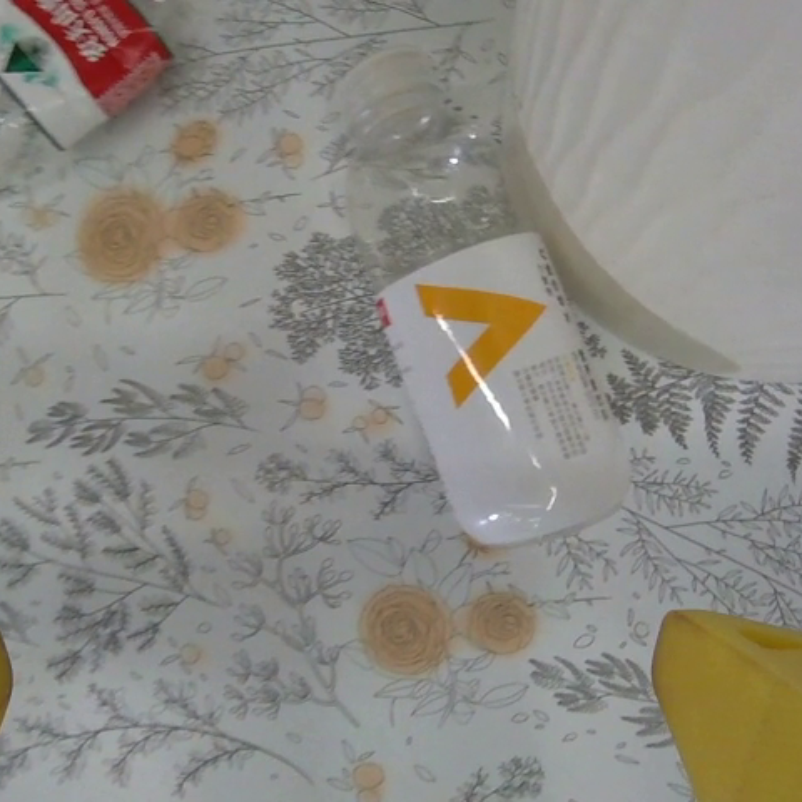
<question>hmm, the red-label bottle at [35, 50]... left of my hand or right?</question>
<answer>left</answer>
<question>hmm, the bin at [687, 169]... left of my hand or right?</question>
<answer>right</answer>
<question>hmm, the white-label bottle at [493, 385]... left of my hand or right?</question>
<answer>right</answer>
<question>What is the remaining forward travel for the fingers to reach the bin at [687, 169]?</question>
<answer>about 70 millimetres</answer>
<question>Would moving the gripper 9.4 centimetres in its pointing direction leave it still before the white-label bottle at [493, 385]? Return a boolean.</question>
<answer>true</answer>
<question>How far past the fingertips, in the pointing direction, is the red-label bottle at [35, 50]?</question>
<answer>about 245 millimetres</answer>
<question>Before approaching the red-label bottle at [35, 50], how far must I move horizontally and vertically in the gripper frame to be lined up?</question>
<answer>123 millimetres to the left, then 90 millimetres up</answer>
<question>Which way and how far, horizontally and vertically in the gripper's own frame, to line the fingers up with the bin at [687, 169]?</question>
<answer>74 millimetres to the right, then 59 millimetres up</answer>
